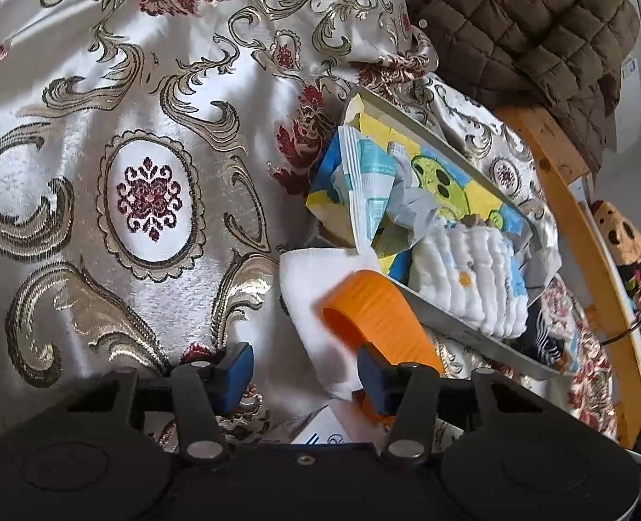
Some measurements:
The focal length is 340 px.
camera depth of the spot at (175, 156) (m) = 0.176
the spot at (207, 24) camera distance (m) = 0.279
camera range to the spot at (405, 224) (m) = 0.261
